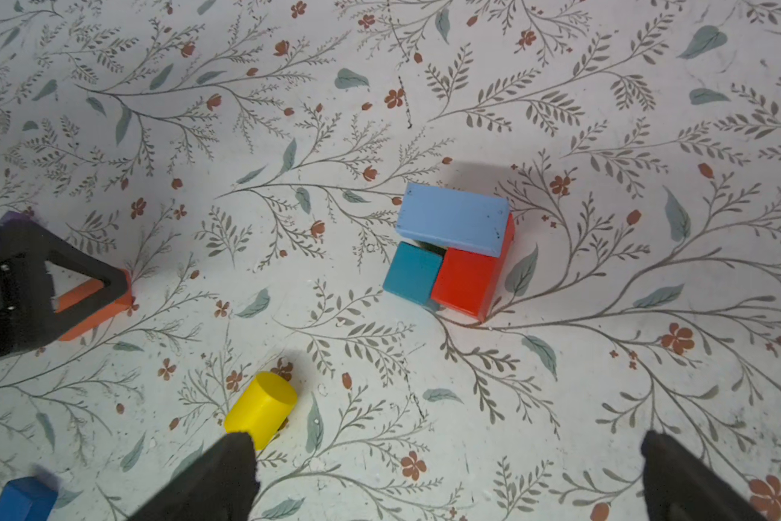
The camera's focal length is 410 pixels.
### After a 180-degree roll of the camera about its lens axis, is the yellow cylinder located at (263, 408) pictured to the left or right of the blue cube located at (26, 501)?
left

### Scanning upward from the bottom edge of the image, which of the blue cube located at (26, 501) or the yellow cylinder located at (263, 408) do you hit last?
the yellow cylinder

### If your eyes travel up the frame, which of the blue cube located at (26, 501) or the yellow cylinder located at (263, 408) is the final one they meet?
the yellow cylinder

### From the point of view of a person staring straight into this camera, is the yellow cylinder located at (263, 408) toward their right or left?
right

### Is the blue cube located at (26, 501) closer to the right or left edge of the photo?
left

